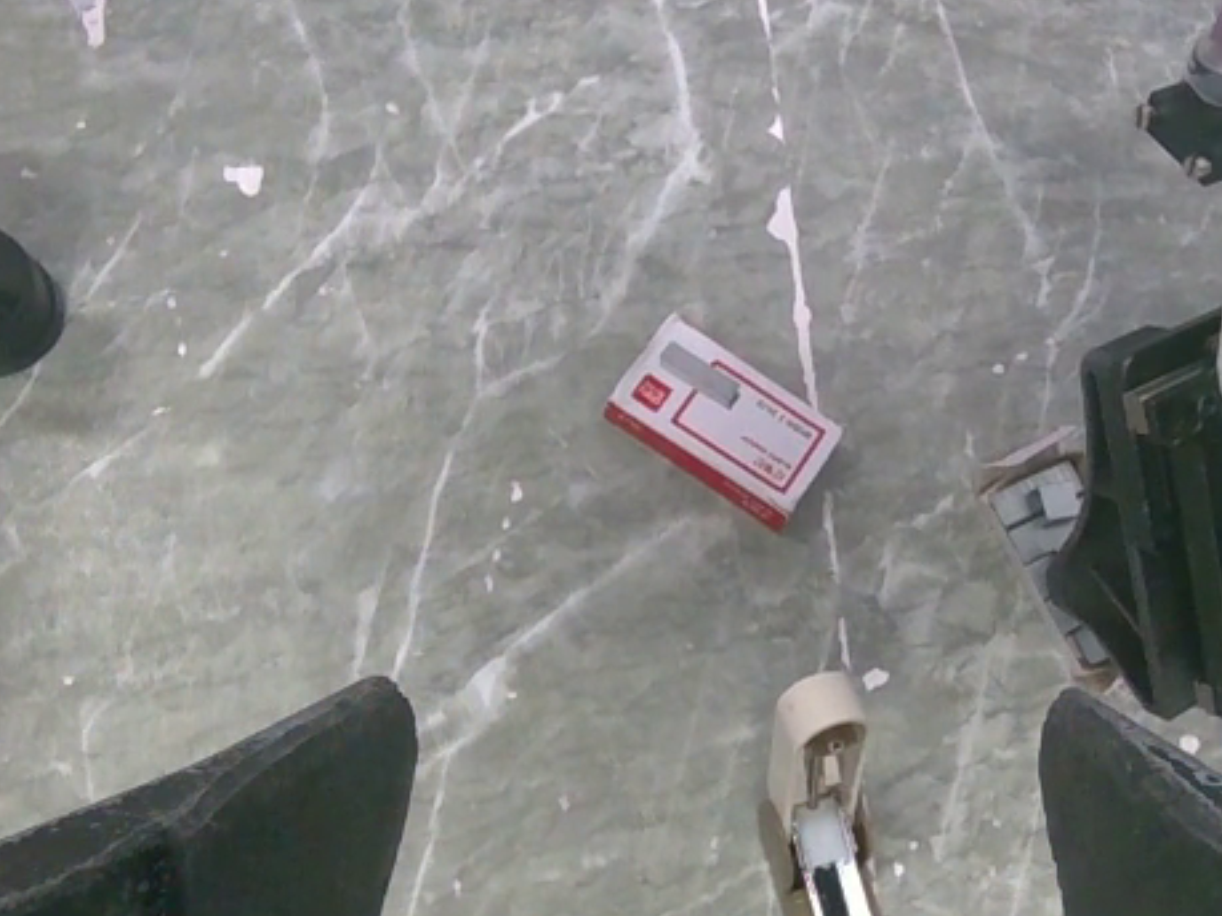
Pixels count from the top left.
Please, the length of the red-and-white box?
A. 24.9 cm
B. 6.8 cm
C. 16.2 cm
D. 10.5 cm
B
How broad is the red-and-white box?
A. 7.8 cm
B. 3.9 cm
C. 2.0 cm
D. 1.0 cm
B
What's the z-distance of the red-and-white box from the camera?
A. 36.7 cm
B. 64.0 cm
A
